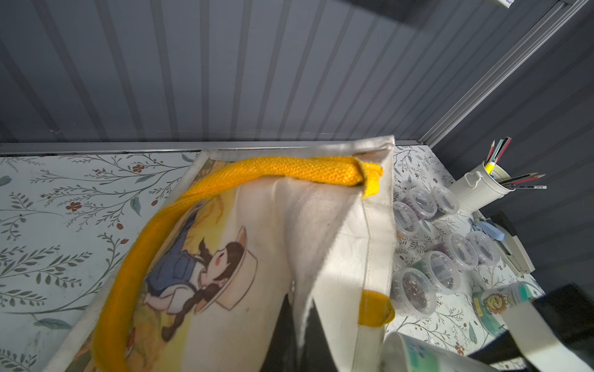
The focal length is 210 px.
### Could you check which is nearer to the camera, point (318,59) or point (416,290)?
Point (416,290)

### For this image, is point (302,96) less than 600 mm away from the camera? Return a boolean.
True

### Quick one: depth of point (147,170)?
356 mm

### whether point (262,108) is farther from the viewer than point (132,167)
Return a boolean.
True

